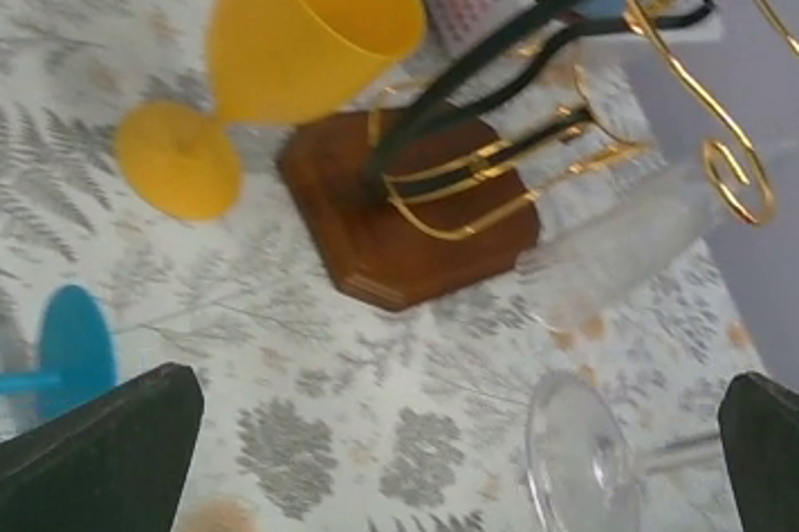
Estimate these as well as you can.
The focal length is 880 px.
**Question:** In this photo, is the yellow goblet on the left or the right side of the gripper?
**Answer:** left

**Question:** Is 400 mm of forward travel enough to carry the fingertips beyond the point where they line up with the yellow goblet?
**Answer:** Yep.

